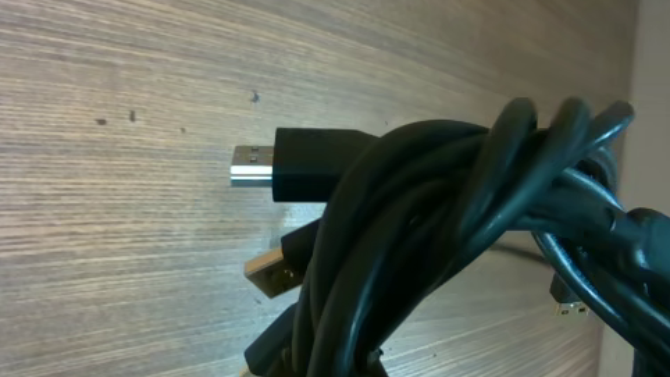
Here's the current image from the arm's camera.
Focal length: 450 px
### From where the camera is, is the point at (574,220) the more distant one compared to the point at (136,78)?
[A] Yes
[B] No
[B]

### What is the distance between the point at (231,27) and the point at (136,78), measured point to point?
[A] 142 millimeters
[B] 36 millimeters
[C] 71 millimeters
[C]

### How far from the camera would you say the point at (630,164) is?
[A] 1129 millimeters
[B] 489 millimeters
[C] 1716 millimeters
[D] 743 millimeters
[D]

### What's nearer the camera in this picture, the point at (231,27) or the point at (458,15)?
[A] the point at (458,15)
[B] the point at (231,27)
[B]

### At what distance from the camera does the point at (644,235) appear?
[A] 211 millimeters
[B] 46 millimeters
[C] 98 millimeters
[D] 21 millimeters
[C]

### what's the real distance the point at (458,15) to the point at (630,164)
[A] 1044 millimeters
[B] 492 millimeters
[B]

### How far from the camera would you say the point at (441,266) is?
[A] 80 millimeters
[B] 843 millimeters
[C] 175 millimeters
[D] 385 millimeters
[A]

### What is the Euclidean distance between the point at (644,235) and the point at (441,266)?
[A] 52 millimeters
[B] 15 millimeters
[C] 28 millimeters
[A]

